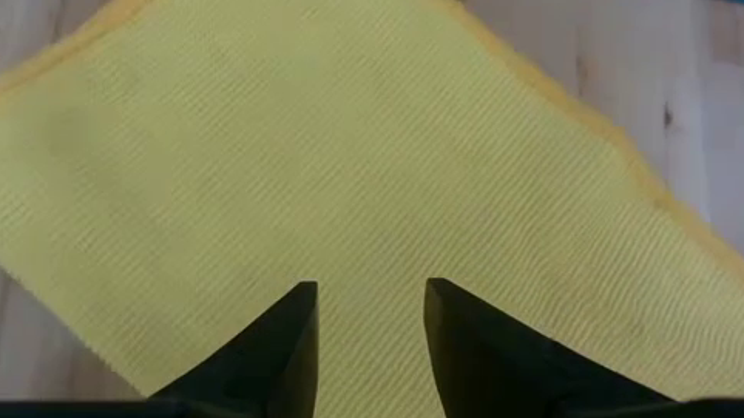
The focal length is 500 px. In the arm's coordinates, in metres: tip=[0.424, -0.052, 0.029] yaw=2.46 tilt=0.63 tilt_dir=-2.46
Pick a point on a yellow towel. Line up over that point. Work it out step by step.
Yellow towel: pixel (283, 127)
Going straight down, the gripper lands at: (344, 312)
Offset right in the image ≈ -0.018 m
Offset up in the image ≈ 0.054 m
Image right, in the arm's axes = (cos(yaw), sin(yaw)) = (cos(2.46), sin(2.46)) = (-0.777, 0.630)
Image up, in the arm's axes = (-sin(yaw), cos(yaw)) = (-0.630, -0.777)
Move = offset right × image right + offset up × image up = -0.018 × (-0.777, 0.630) + 0.054 × (-0.630, -0.777) = (-0.020, -0.053) m
Target = tip + move = (0.424, -0.052) + (-0.020, -0.053) = (0.404, -0.105) m
Distance to move = √((-0.020)² + (-0.053)²) = 0.057 m
Lined up already (within 0.02 m)? 0.057 ≥ 0.02, so no
